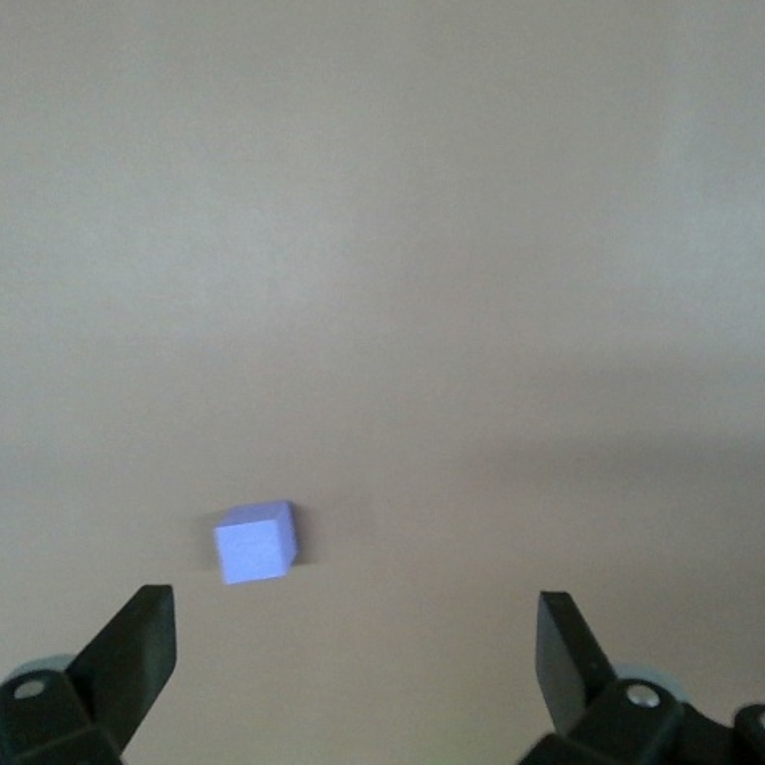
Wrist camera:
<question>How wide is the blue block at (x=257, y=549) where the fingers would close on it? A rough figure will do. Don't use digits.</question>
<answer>seven centimetres</answer>
